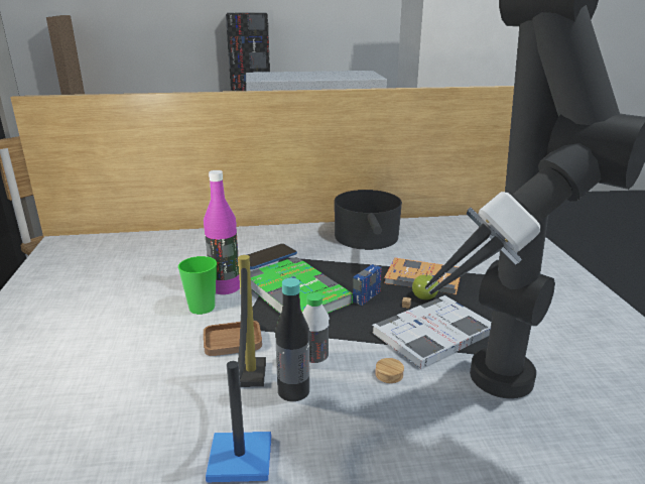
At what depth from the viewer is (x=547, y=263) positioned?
1.477 m

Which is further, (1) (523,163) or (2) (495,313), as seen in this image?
(2) (495,313)

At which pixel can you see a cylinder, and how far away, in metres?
(389,370), 1.026 metres

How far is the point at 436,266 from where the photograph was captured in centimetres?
142.0

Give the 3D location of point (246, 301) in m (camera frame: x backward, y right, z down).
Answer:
(-0.934, -0.132, 0.104)

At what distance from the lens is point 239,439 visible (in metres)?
0.828

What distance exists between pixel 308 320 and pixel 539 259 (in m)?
0.423

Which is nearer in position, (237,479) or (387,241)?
(237,479)

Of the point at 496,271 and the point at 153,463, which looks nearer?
the point at 153,463

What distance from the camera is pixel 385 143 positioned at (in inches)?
66.07

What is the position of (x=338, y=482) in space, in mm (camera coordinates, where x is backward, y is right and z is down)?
(-817, 24, 365)

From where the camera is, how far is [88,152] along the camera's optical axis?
1.570 meters

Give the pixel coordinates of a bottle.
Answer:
[316, 331]

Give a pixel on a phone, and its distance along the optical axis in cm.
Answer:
(270,255), 150.1 cm

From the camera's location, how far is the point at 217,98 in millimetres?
1554

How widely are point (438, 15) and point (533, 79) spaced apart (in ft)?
5.499

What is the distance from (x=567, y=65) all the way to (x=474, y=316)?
0.646 m

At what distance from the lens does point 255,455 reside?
845 mm

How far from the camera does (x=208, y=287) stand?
1.215 meters

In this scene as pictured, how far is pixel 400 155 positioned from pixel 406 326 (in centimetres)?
71.0

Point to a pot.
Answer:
(358,224)
